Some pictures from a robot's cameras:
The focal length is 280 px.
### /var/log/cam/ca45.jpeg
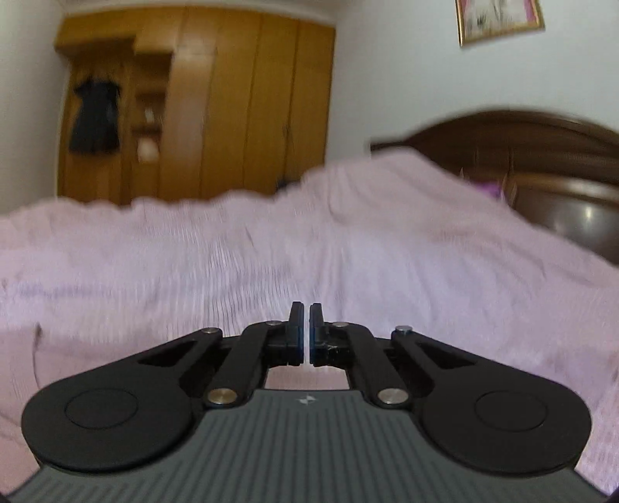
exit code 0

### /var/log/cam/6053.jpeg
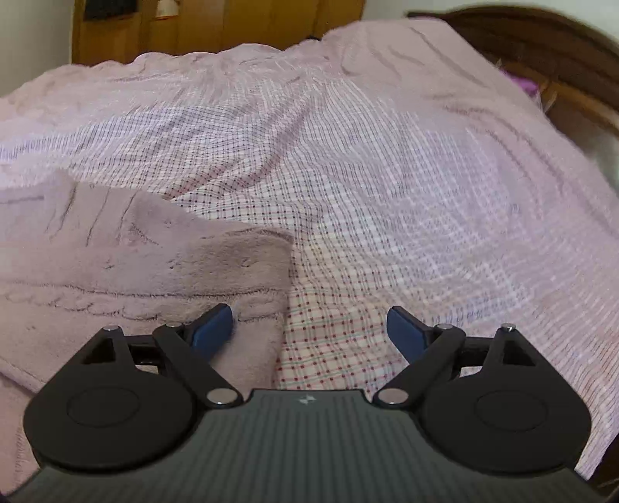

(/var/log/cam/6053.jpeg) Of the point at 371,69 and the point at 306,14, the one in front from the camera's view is the point at 371,69.
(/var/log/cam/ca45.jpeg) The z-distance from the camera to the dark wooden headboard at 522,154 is 1.1 metres.
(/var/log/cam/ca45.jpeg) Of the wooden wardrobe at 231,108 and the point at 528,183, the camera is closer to the point at 528,183.
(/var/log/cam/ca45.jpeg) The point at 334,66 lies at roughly 3.1 metres from the camera.
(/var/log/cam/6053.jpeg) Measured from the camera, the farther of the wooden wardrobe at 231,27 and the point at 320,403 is the wooden wardrobe at 231,27.
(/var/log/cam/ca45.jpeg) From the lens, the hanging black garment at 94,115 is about 2.6 metres away.
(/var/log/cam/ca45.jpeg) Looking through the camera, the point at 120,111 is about 2.8 metres away.
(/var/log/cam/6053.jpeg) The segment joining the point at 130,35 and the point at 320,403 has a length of 4.0 metres.
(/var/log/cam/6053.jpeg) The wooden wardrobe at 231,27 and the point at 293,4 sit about 0.7 metres from each other.
